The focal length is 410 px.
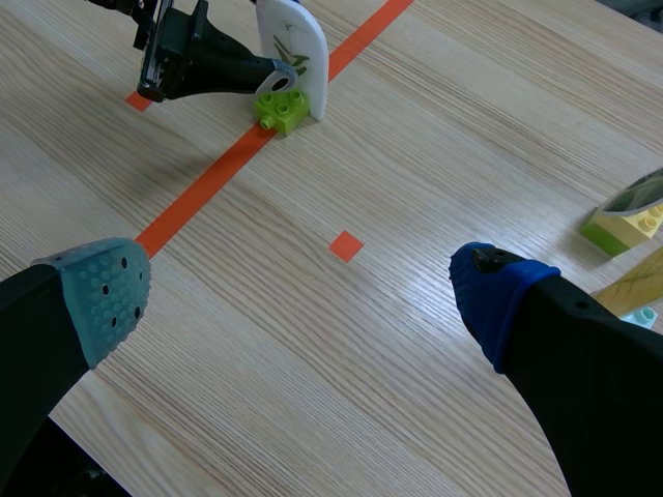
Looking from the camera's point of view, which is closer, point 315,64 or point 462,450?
point 462,450

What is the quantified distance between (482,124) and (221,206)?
0.248 metres

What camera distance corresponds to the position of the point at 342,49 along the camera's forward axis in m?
0.395

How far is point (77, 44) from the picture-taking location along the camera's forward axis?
14.43 inches

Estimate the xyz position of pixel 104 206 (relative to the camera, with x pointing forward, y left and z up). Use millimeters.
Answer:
(310, 180, 31)

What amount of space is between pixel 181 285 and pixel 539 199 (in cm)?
30.2

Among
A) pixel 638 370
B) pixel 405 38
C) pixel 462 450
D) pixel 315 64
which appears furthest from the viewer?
pixel 405 38

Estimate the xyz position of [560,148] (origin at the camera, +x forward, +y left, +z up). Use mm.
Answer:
(374, -208, 91)

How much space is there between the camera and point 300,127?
0.355 metres

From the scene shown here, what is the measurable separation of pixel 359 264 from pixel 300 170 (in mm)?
95

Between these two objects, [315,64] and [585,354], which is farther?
[315,64]

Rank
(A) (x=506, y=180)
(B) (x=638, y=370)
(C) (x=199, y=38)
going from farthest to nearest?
(A) (x=506, y=180) → (C) (x=199, y=38) → (B) (x=638, y=370)

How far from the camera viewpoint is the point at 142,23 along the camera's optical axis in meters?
0.270

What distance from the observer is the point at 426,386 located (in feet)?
0.930

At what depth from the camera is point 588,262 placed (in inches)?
13.09

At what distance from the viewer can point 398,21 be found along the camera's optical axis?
1.367ft

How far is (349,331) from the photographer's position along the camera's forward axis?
0.293m

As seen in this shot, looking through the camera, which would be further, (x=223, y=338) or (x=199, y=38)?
(x=223, y=338)

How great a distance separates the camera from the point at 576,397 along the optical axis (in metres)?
0.072

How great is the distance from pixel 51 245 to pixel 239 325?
15.3cm

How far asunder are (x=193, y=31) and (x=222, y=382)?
8.87 inches

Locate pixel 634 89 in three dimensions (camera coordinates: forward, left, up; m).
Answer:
(0.411, -0.305, 0.162)

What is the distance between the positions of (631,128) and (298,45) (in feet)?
1.090
